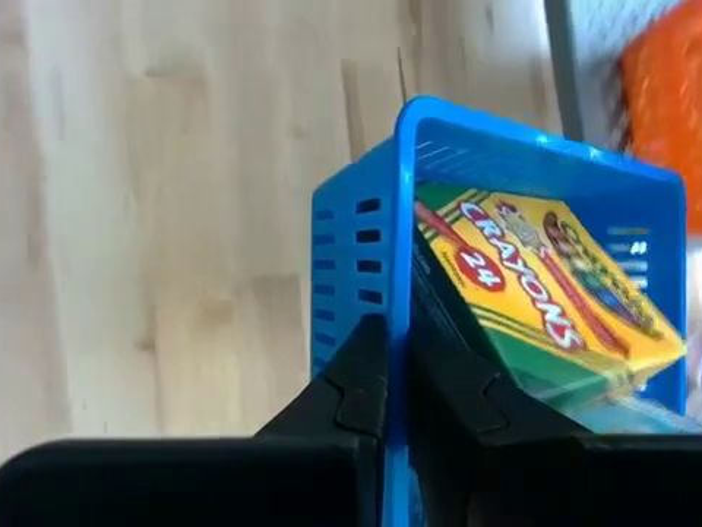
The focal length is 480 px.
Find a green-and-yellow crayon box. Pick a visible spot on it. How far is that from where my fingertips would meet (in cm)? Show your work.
Where the fingertips would meet: at (404, 342), depth ≈ 10.9 cm
Green-and-yellow crayon box: at (546, 308), depth ≈ 13.3 cm
Forward = object depth − fingertip depth = 13.3 − 10.9 = 2.4 cm
Right of the fingertips ≈ 4.2 cm
Down from the fingertips ≈ -0.5 cm
Total distance = √(forward² + right² + down²) = √(2.4² + 4.2² + (-0.5)²) = 4.9 cm
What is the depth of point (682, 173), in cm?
19.9
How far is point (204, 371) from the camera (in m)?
0.282
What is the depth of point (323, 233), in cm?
14.7
